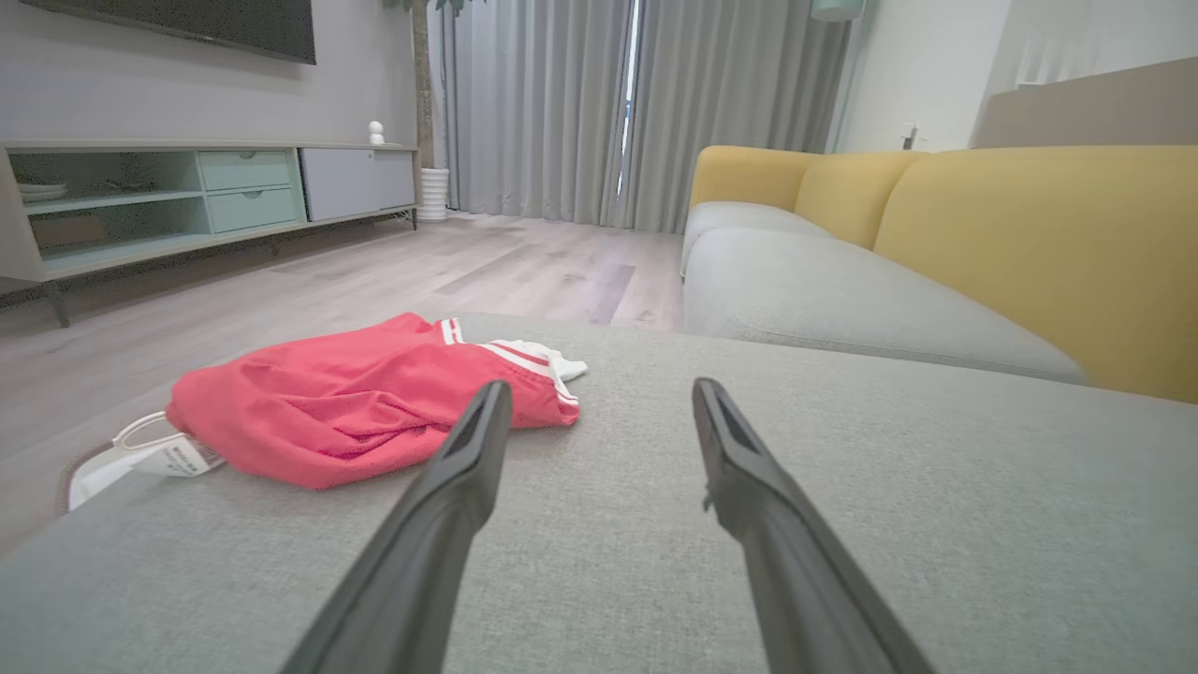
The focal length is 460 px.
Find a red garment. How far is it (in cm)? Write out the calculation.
Location: (326, 410)
Endpoints: (201, 441), (537, 357)
Apparent size = sqrt((537 - 201)^2 + (441 - 357)^2) = 346 px
Actual size ≈ 20.0 cm
Distance from the camera = focal length * actual size / apparent size = 460 * 20.0 / 346 = 26.6 cm
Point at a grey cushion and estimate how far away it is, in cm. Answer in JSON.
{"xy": [796, 291], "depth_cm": 78.2}
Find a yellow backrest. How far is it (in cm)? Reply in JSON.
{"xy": [1045, 227], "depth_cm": 82.3}
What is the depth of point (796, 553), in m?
0.064
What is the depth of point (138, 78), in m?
1.577
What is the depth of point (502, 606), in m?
0.200
